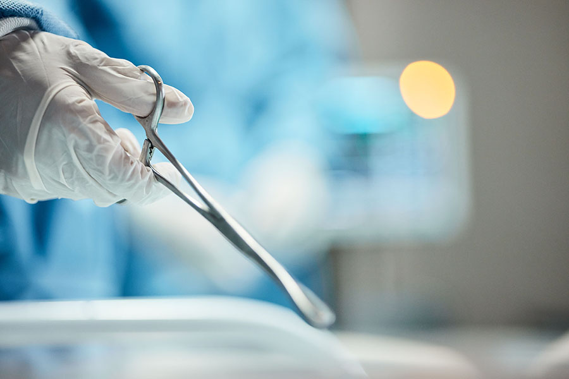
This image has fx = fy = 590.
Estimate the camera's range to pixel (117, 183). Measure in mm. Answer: ~357 mm
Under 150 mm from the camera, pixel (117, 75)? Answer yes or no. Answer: no
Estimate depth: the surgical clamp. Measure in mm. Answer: ~341 mm
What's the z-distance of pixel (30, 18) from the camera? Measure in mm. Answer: ~366 mm
